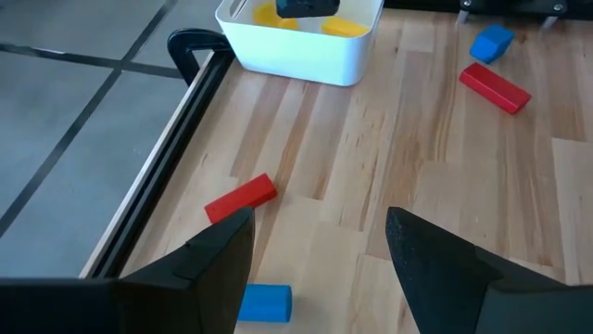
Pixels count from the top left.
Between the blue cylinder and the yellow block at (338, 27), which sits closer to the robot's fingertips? the blue cylinder
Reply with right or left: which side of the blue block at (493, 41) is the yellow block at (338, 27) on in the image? left
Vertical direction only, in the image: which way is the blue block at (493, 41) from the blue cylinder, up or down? up
